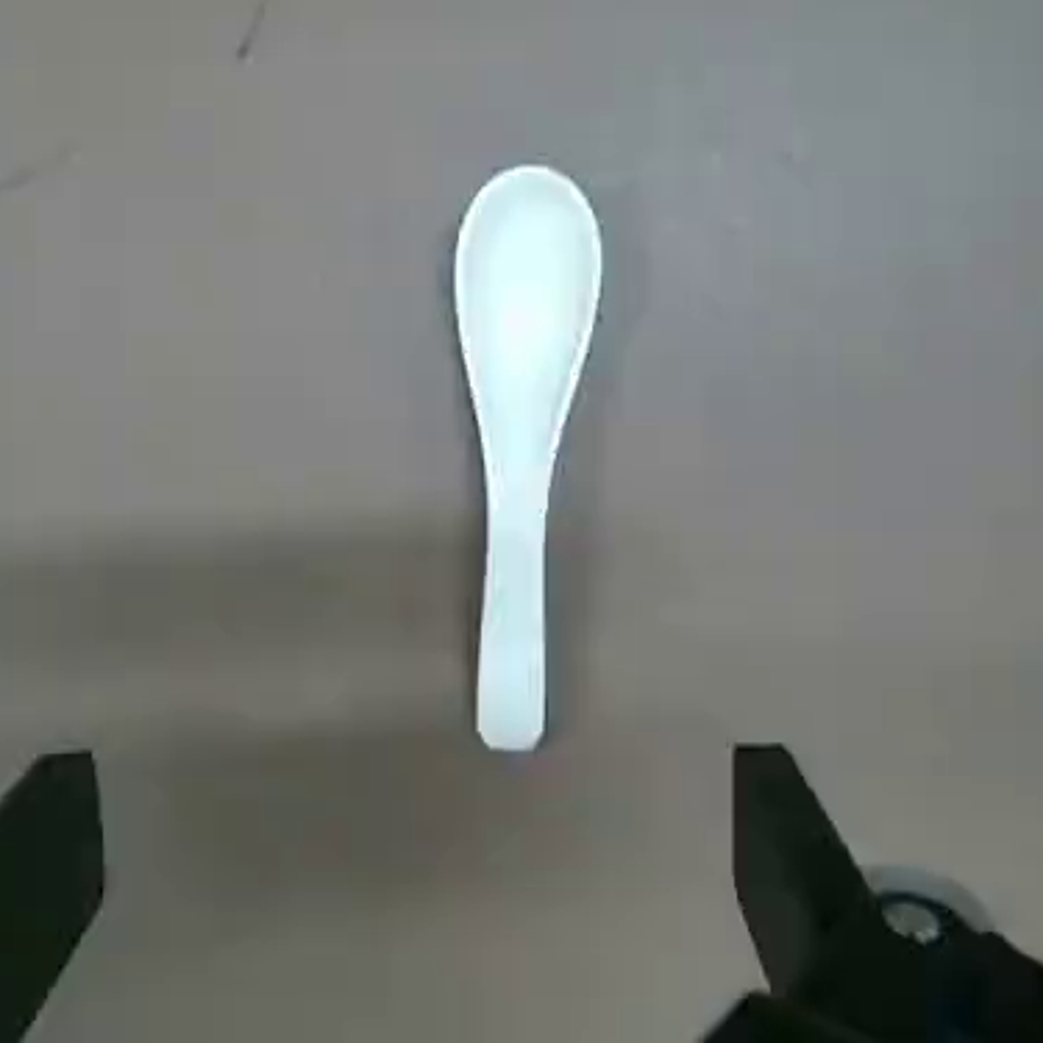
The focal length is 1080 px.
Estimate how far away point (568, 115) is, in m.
0.278
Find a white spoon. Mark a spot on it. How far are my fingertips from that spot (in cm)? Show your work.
Where the fingertips would meet: pixel (425, 757), depth ~ 15.6 cm
White spoon: pixel (527, 243), depth ~ 26.0 cm
Ahead = object depth - fingertip depth = 26.0 - 15.6 = 10.4 cm
Right of the fingertips ~ 1.9 cm
Down from the fingertips ~ -8.8 cm
Total distance = sqrt(ahead**2 + right**2 + down**2) = sqrt(10.4**2 + 1.9**2 + (-8.8)**2) = 13.8 cm
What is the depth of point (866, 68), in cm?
27.7
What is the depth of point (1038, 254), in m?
0.276
